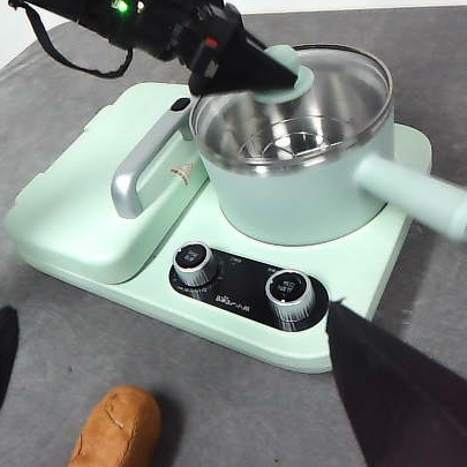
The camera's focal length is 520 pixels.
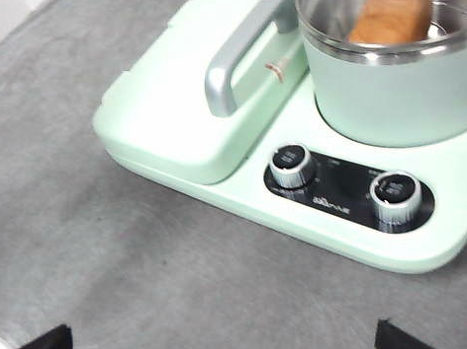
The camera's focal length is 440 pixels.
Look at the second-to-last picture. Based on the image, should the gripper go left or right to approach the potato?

left

